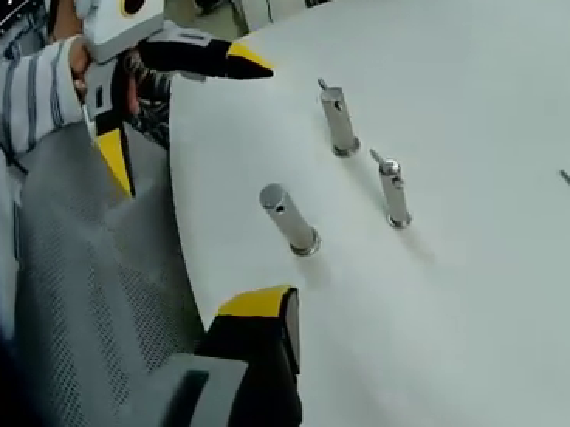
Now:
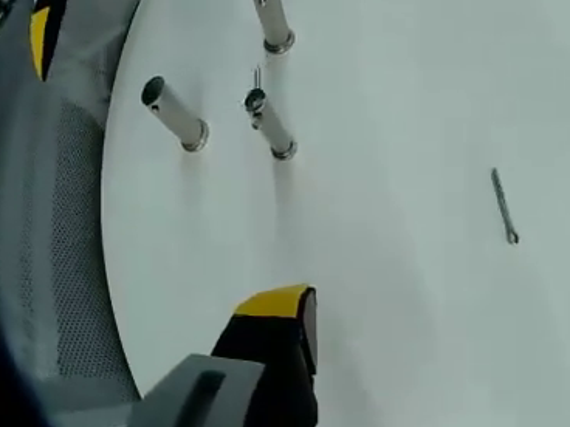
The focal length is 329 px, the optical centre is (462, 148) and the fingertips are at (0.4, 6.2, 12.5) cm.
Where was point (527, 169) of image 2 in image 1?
out of view
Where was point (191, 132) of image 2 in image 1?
[307, 235]
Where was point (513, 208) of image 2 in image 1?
out of view
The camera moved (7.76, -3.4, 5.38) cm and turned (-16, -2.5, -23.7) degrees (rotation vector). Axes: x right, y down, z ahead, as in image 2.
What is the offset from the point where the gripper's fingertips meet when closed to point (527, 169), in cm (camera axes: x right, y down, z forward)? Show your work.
In image 1: out of view, so can't triangulate
Depth by eye ~ 22.8 cm
Right of the camera = (x - centre x) * depth / focal length = (527 - 462) * 22.8 / 329 = 4.5 cm
Down from the camera = (y - centre y) * depth / focal length = (169 - 148) * 22.8 / 329 = 1.5 cm
Offset = (right, down, depth) - fingertips = (4.5, 1.5, 22.8) - (0.4, 6.2, 12.5) = (4.1, -4.7, 10.3) cm
Between the fingers? no
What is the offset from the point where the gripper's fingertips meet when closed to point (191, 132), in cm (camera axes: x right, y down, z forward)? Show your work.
In image 1: (307, 235)
Lens distortion: too large to triangulate
Depth by eye ~ 17.0 cm
Right of the camera ~ -18.8 cm
Down from the camera ~ -1.2 cm
Offset = (right, down, depth) - fingertips = (-18.8, -1.2, 17.0) - (0.4, 6.2, 12.5) = (-19.2, -7.4, 4.5) cm
Between the fingers? no
